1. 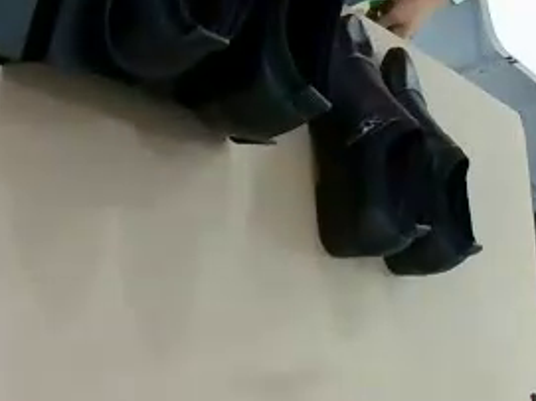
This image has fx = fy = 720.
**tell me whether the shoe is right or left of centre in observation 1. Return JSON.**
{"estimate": "right"}

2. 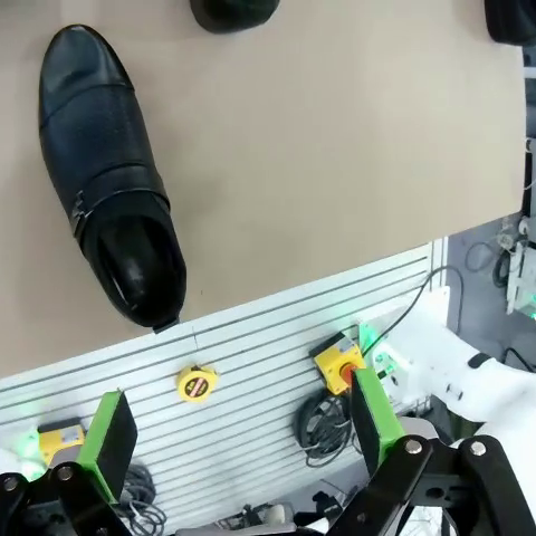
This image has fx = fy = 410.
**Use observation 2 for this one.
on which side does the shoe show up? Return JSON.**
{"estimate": "left"}

